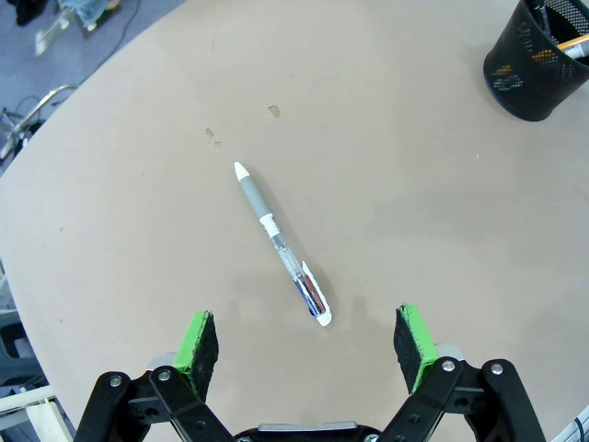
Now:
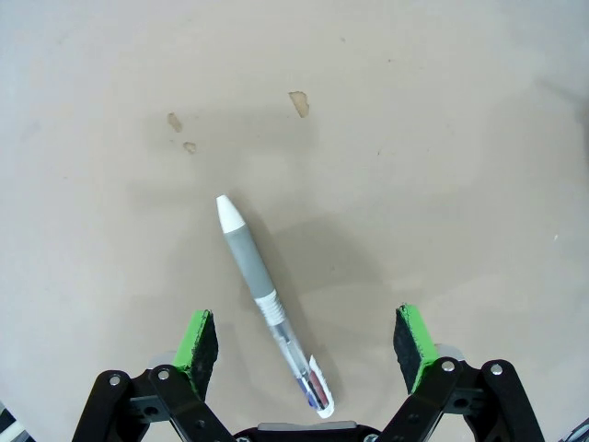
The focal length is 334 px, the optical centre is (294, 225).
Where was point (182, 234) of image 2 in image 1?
[215, 191]
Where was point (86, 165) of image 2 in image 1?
[158, 163]
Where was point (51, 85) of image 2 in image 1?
[135, 124]
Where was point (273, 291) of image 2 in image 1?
[270, 213]
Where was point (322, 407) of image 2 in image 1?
[320, 313]
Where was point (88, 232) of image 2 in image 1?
[156, 203]
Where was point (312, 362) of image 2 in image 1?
[304, 266]
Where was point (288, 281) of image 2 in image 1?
[281, 209]
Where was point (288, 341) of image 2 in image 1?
[284, 248]
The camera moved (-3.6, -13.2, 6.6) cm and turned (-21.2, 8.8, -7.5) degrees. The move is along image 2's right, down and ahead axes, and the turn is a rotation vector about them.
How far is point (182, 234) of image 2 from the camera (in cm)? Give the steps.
Match in image 1: (215, 191)
Lens distortion: small
Without the rotation = (215, 191) rotated by (21.2, -8.8, 7.5) degrees = (159, 33)
Shift in y = 33 - 234 = -201 px
Pixels from centre = 33 - 225 = -192 px
Depth = (focal length * move down - pixels from centre * move ahead) / shift = (334 * (-13.2) - (-192) * 6.6) / (-201) = (-4408.8 - (-1267.2)) / (-201) = -3141.6 / (-201) = 15.6 cm
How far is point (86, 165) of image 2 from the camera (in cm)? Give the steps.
Match in image 1: (158, 163)
Lens distortion: too large to triangulate
Estimated depth ≈ 14.6 cm
